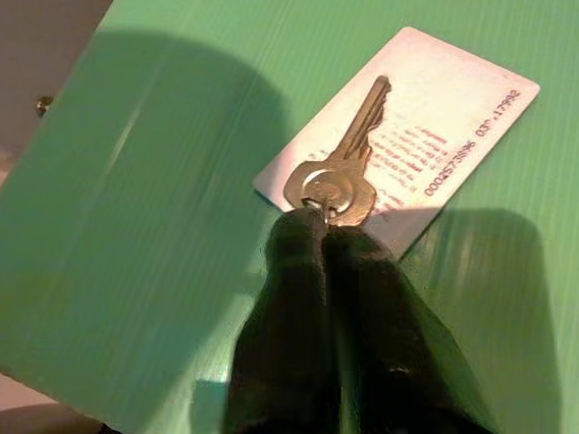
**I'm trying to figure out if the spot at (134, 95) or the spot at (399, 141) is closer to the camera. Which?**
The spot at (399, 141) sits closer.

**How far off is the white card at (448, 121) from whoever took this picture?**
Looks like 11.9 cm.

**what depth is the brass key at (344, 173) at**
I'd say 11.9 cm.

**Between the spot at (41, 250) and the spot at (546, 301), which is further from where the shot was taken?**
The spot at (41, 250) is the more distant one.

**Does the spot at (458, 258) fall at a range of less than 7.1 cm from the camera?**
No

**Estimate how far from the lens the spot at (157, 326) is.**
I'd say 11.3 cm.

